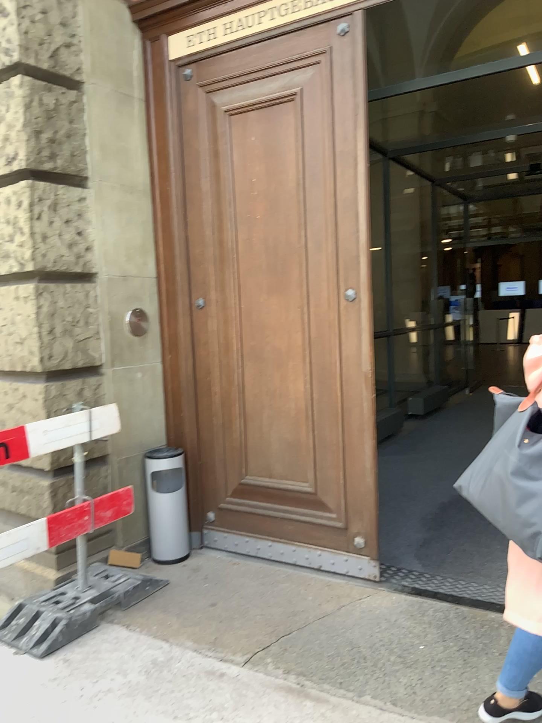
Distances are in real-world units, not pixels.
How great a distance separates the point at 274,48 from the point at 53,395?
212cm

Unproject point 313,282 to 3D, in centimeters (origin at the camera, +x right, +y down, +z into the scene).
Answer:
(21, -40, 311)

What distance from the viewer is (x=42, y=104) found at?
3039 mm

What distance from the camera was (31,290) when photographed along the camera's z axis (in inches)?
123

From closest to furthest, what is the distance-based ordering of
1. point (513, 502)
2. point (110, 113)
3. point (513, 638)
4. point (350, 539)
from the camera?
point (513, 502) → point (513, 638) → point (350, 539) → point (110, 113)

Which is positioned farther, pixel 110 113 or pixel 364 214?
pixel 110 113

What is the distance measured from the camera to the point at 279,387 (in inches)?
129

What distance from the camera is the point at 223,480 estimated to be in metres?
3.53

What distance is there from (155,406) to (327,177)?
5.34 ft

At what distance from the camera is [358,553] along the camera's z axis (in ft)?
10.3

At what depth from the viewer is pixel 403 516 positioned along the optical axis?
4.12 meters

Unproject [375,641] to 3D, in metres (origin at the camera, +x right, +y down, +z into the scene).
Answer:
(0.43, 1.18, 2.53)

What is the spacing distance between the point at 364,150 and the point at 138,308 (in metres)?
1.53

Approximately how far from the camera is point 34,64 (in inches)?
118

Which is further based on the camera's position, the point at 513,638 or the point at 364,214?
the point at 364,214

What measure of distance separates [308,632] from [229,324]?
1645 mm

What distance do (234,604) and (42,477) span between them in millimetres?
1196

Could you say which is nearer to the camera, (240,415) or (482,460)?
(482,460)

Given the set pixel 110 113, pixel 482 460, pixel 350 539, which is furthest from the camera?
pixel 110 113

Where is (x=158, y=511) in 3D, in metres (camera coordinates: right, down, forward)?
(-0.63, 0.84, 3.33)

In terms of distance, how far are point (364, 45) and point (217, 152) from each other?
3.09ft

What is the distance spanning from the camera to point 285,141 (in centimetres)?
312

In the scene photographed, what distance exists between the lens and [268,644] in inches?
101
